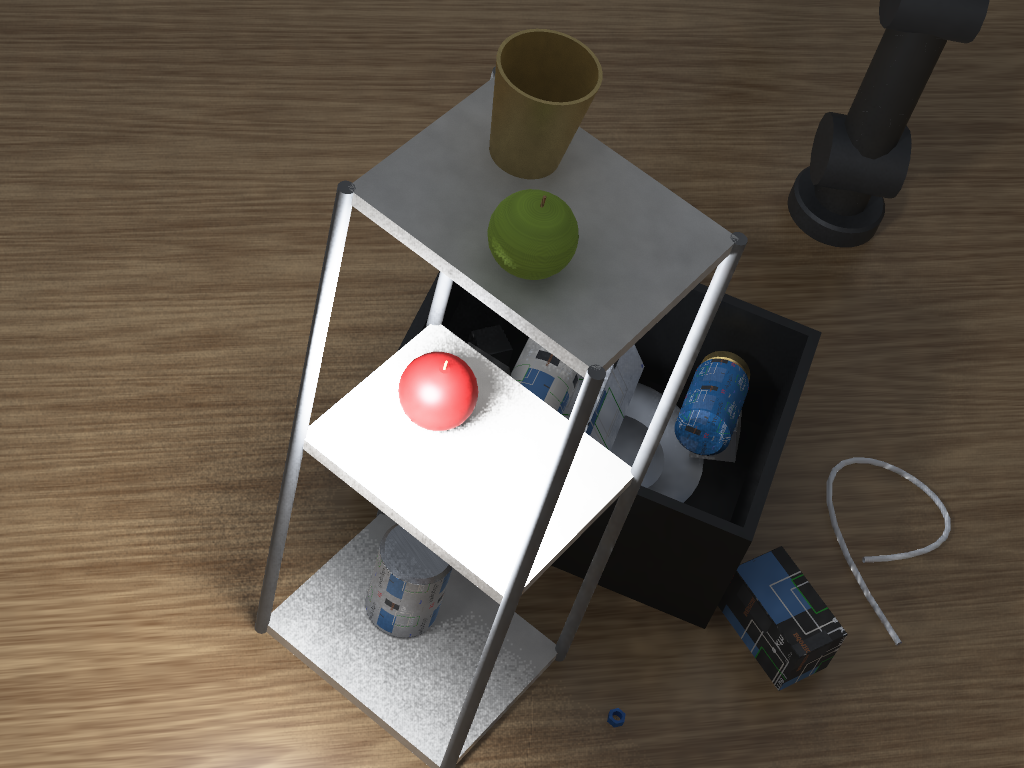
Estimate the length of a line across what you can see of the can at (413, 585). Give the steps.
Real size ≈ 7.0 cm
Endpoints: (373, 572), (442, 595)
Size in pixels = sqrt((442 - 373)^2 + (595 - 572)^2) = 73 px
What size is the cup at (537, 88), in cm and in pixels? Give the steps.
Real size ≈ 11.1 cm
Endpoints: (497, 165), (566, 34)
Size in pixels = sqrt((566 - 497)^2 + (165 - 34)^2) = 148 px
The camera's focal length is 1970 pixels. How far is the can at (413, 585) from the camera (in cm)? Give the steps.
Distance from the camera = focal length * real size / size in pixels = 1970 * 7.0 / 73 = 188.9 cm
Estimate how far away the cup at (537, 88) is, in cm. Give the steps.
Distance from the camera = focal length * real size / size in pixels = 1970 * 11.1 / 148 = 147.8 cm
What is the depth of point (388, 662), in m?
1.959
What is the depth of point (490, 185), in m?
1.501
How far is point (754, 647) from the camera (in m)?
2.058
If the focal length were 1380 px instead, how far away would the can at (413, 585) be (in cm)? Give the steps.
Distance from the camera = focal length * real size / size in pixels = 1380 * 7.0 / 73 = 132.3 cm
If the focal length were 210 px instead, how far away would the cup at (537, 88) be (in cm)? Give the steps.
Distance from the camera = focal length * real size / size in pixels = 210 * 11.1 / 148 = 15.8 cm
